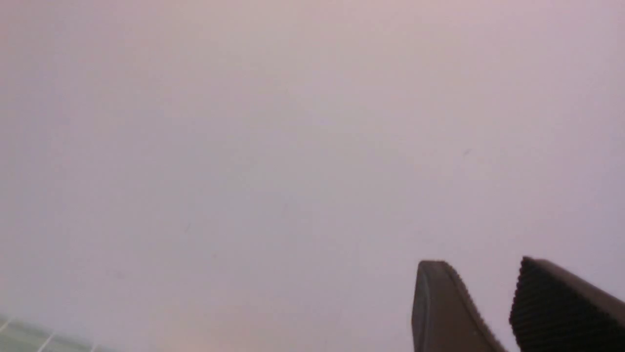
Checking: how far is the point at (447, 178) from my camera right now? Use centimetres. 38.1 cm
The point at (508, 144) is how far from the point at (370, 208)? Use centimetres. 12.8 cm
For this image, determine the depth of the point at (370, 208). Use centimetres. 38.9 cm
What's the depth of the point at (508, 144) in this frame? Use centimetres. 37.4 cm
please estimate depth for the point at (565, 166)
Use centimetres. 37.9 cm
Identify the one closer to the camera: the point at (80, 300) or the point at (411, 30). the point at (411, 30)
